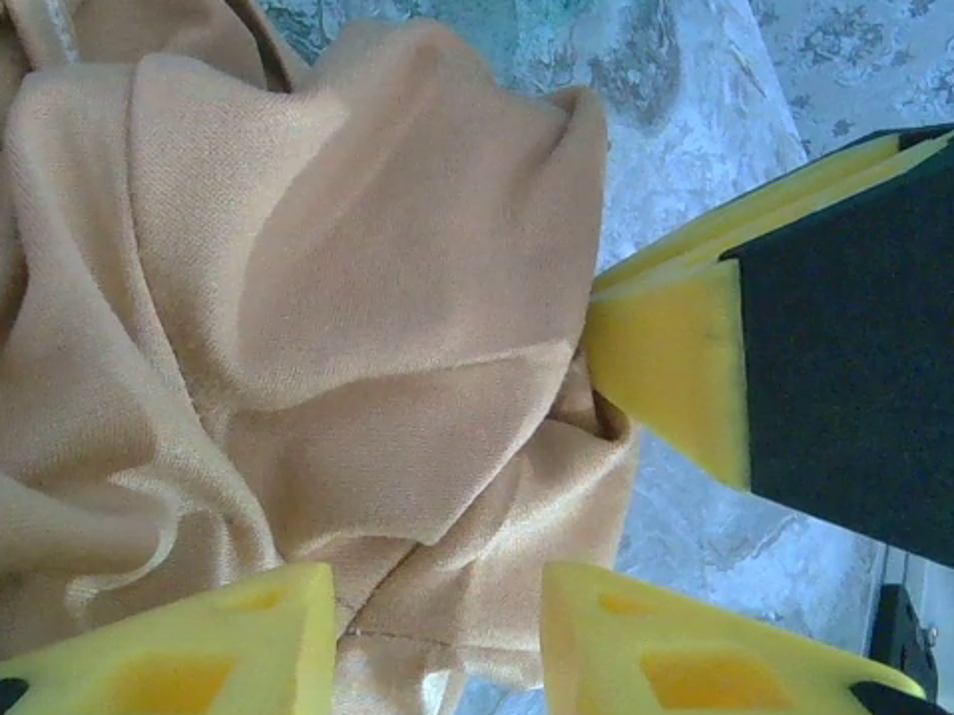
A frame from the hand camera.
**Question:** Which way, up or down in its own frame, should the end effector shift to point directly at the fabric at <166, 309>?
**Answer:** It's up in the gripper's frame.

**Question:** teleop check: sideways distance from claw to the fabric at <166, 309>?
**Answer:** 3.4cm to the left, more or less.

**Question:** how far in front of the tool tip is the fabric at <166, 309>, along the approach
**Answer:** Around 1.9cm to go.

